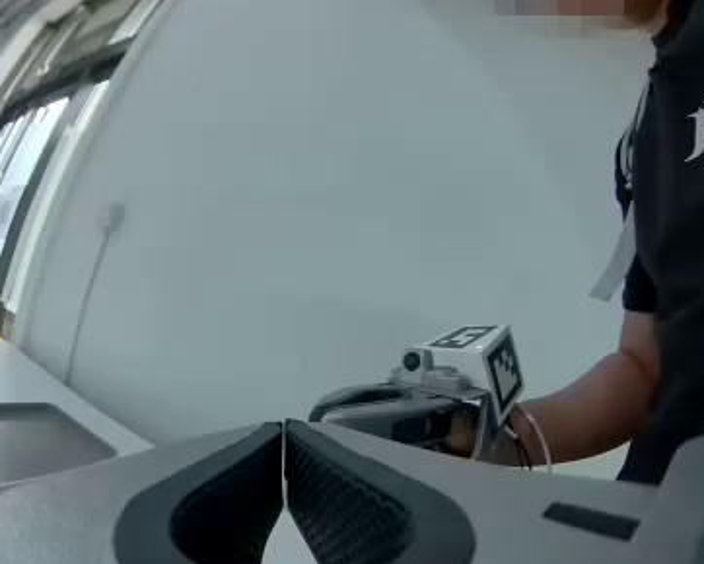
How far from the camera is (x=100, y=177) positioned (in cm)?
74.7

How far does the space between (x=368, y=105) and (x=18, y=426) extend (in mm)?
1041

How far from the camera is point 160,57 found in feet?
2.887

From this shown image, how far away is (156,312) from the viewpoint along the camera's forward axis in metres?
0.634

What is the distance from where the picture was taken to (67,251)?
683 mm

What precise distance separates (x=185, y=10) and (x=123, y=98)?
618 mm

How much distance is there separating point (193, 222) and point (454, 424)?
2.405ft

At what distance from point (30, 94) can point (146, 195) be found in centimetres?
278.8

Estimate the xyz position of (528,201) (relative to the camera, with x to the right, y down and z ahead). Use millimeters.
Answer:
(423, -184, 670)

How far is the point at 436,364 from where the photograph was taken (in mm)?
266

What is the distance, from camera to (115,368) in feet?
1.964

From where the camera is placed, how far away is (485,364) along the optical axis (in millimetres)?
226

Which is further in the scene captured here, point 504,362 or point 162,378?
point 162,378

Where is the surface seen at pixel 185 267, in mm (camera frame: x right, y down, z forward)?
(-417, -37, 659)

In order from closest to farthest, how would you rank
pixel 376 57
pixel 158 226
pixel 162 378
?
pixel 162 378
pixel 158 226
pixel 376 57

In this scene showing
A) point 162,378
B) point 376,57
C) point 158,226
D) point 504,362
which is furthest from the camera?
point 376,57

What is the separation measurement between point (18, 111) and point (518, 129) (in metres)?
3.789

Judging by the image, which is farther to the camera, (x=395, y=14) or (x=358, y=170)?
(x=395, y=14)

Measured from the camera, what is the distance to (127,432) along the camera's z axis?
429 millimetres

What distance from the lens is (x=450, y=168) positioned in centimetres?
69.5

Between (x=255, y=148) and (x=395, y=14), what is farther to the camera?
(x=395, y=14)

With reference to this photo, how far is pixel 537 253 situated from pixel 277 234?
0.597 metres

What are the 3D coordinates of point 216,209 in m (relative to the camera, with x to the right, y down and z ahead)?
(-0.345, -0.194, 0.693)
